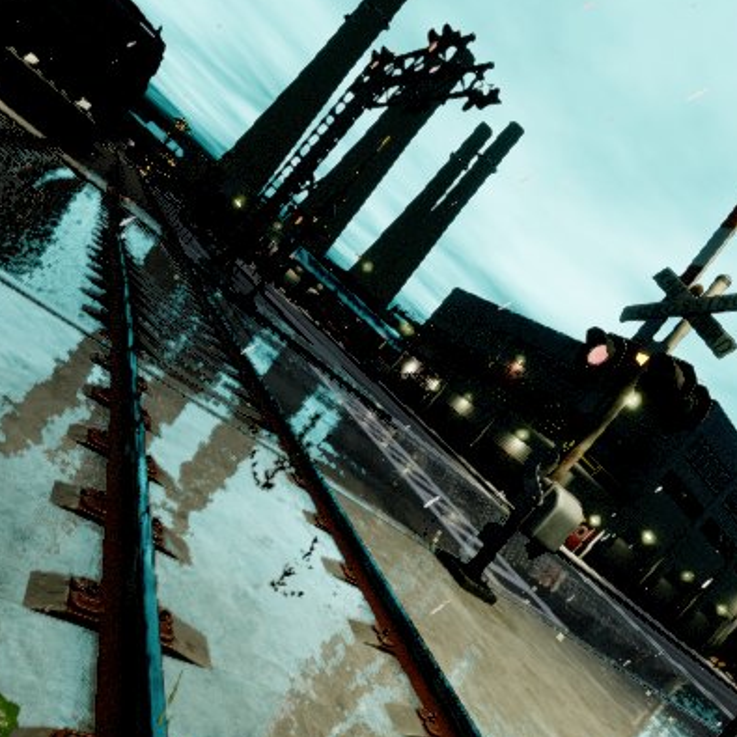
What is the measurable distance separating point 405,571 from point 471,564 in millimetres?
1827

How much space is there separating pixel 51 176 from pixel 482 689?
49.9 ft

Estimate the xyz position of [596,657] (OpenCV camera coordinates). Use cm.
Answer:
(400, 509, 958)

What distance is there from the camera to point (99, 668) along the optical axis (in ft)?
6.84

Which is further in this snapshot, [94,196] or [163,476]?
[94,196]

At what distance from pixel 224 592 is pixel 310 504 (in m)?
2.57

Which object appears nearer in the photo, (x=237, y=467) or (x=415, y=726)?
(x=415, y=726)

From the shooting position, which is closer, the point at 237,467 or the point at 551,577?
the point at 237,467

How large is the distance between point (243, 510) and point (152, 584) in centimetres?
204

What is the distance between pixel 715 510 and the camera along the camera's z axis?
44369mm

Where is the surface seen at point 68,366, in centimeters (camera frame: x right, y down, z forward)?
(-213, 3, 461)

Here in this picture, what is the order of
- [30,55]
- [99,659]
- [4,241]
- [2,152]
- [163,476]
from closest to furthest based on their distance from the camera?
[99,659], [163,476], [4,241], [2,152], [30,55]

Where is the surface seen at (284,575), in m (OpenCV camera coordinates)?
(-0.50, 1.30, 3.64)

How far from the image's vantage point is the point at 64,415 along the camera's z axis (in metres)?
3.84

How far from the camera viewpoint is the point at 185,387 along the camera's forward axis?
20.6 ft

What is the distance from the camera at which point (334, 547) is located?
16.8 ft

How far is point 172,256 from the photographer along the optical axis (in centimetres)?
1812

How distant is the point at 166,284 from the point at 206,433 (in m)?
8.00

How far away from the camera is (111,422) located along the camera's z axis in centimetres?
414

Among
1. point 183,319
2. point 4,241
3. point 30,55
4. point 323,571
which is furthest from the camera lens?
point 30,55

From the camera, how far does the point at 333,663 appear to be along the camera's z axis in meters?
3.29

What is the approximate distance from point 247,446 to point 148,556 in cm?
343

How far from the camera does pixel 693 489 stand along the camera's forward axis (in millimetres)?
42513
